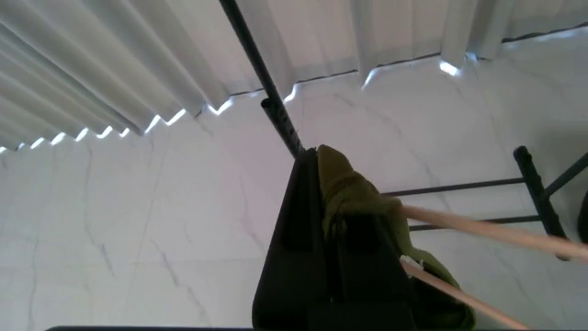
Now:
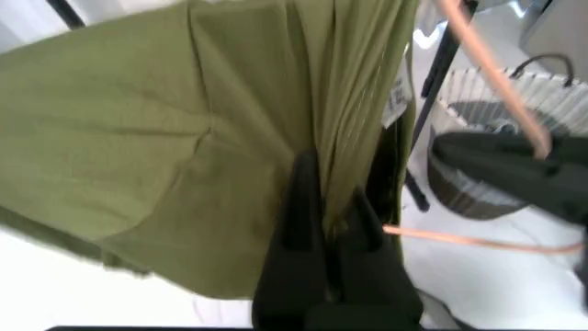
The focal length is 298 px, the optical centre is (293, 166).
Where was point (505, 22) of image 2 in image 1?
out of view
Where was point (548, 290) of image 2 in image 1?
out of view
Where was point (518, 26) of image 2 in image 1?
out of view
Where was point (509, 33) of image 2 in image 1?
out of view
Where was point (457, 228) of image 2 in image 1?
out of view
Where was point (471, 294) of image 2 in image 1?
out of view
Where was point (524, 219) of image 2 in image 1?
out of view
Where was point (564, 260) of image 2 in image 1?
out of view
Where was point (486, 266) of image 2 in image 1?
out of view
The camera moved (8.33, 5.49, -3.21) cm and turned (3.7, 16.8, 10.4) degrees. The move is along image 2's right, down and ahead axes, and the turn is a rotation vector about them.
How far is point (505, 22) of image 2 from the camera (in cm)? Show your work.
Same point in image 1: out of view, so can't triangulate
Depth by eye ≈ 159.2 cm
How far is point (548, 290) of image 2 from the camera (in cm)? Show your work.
Same point in image 1: out of view, so can't triangulate
Depth by eye ≈ 100.3 cm
